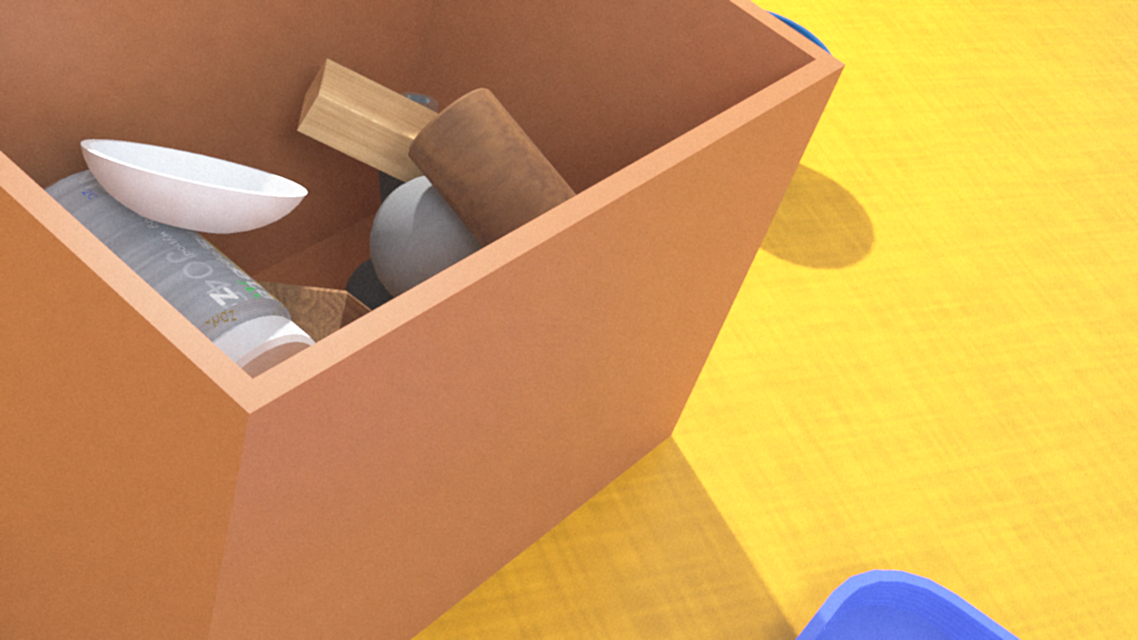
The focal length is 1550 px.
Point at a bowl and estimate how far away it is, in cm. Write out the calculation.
Pixel: (186, 195)
Edge pixels: (89, 168), (288, 212)
Span in pixels = √((288 − 89)² + (212 − 168)²) = 204 px
Actual span ≈ 6.8 cm
Depth = focal length × actual span ÷ span in pixels = 1550 × 6.8 ÷ 204 = 51.7 cm
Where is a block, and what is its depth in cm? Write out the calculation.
Pixel: (364, 120)
Edge pixels: (353, 156), (387, 89)
Span in pixels = √((387 − 353)² + (156 − 89)²) = 75 px
Actual span ≈ 3.2 cm
Depth = focal length × actual span ÷ span in pixels = 1550 × 3.2 ÷ 75 = 66.1 cm
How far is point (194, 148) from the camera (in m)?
0.640
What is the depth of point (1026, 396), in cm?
83.2
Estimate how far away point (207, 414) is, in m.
0.408
